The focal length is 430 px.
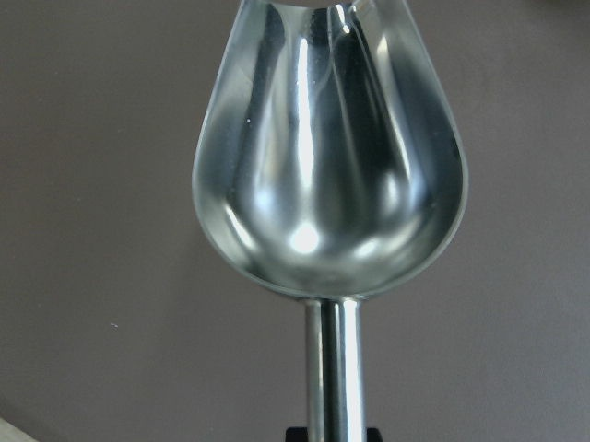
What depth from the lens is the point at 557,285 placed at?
0.887ft

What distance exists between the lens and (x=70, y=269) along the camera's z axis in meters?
0.31

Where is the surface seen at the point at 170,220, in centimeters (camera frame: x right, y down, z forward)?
(-9.0, 0.1, 30.5)

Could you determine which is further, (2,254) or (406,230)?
(2,254)

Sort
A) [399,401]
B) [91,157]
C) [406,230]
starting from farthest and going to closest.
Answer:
[91,157] > [399,401] > [406,230]

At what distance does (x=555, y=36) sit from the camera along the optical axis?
0.976 feet

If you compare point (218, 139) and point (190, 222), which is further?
point (190, 222)

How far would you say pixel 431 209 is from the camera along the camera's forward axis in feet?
0.56

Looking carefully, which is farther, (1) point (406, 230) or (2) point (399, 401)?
(2) point (399, 401)

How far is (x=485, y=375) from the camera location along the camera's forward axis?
0.27 meters

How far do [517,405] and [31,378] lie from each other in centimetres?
32.3

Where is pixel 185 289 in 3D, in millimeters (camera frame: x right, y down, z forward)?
(-77, 49, 296)

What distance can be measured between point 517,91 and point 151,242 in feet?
0.91

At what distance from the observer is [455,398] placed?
266 mm

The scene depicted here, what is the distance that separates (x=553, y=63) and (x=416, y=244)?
0.720ft

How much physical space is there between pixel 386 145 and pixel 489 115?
0.16 m

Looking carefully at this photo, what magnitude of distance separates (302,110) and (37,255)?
0.25 meters

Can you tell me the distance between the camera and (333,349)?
102 mm

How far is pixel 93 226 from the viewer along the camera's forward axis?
1.020 ft

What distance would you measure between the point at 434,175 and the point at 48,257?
276 mm

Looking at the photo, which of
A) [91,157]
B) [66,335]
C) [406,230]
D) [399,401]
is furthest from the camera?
[91,157]

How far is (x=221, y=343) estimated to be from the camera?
28.7 centimetres

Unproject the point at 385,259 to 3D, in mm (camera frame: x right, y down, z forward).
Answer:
(34, 15, 162)
